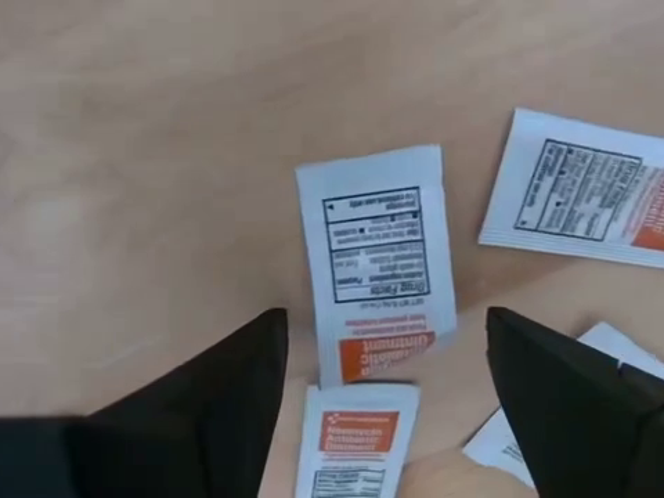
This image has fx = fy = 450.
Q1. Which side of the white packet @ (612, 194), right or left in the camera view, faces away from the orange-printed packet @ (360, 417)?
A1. right

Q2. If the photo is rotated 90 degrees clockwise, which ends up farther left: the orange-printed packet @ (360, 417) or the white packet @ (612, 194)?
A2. the orange-printed packet

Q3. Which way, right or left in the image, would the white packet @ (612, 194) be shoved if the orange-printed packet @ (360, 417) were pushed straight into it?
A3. right

